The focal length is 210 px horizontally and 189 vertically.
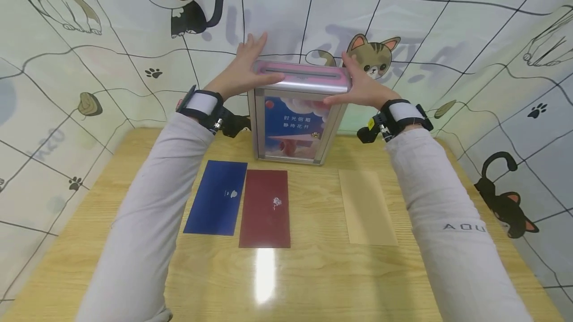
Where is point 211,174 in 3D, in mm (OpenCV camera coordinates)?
(-187, 36, 557)

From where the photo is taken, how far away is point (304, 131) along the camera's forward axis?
1.591 feet

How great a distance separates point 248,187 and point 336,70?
13.99 inches

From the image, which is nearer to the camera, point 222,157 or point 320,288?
point 320,288

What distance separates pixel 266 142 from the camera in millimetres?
529

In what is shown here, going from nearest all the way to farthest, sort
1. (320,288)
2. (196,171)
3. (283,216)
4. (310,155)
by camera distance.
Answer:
1. (196,171)
2. (320,288)
3. (283,216)
4. (310,155)

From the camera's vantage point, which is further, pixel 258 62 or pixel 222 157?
pixel 222 157

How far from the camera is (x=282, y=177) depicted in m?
0.565

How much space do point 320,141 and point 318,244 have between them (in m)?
0.257

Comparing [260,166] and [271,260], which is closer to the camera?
[271,260]

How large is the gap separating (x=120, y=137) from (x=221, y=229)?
41.5cm

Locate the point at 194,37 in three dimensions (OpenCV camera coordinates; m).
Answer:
(-0.172, -0.269, 0.412)

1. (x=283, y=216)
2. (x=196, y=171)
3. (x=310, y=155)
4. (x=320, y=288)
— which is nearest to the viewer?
(x=196, y=171)

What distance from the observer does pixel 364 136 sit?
1.240ft

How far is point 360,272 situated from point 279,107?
1.327 ft

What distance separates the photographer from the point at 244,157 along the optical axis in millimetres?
597

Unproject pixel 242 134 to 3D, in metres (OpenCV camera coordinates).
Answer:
(-0.129, -0.096, 0.671)

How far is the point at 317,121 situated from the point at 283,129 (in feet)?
0.260

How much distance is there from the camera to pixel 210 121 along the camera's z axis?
31.0cm

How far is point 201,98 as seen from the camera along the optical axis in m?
0.299

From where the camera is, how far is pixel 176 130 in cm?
26.9

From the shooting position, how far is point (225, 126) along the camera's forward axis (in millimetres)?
352

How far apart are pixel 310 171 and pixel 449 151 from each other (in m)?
0.454
